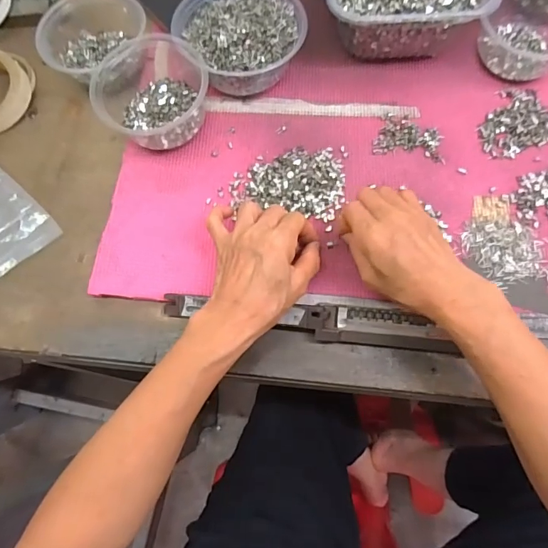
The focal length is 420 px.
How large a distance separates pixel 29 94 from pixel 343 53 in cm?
36.2

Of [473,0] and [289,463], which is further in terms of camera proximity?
[289,463]

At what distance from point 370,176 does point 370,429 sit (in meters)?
0.783

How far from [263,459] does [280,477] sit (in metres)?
0.032

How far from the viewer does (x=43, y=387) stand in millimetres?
1014

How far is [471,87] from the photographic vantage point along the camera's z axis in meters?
0.461

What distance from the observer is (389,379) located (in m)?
0.382

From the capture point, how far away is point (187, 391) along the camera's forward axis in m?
0.317

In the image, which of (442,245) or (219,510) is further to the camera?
(219,510)

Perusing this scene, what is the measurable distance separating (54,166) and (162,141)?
0.127m

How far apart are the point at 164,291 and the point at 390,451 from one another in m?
0.621

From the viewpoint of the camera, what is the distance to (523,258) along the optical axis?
0.398 metres

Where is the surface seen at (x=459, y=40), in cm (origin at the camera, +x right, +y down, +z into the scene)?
(21.2, -26.7, 47.4)

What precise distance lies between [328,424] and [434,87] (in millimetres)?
450

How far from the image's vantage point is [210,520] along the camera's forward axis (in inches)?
20.94

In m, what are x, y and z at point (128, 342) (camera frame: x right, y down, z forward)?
(-0.137, 0.064, 0.397)

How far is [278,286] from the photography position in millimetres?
339

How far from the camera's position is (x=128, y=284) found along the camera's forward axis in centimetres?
40.1

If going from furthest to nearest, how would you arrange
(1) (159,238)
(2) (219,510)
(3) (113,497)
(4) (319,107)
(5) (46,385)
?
(5) (46,385) > (2) (219,510) > (4) (319,107) > (1) (159,238) > (3) (113,497)

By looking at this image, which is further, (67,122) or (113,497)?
(67,122)

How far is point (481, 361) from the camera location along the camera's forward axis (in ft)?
0.989

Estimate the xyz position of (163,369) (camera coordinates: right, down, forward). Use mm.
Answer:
(-86, 74, 331)

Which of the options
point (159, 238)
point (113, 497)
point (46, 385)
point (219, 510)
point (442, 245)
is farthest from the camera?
point (46, 385)
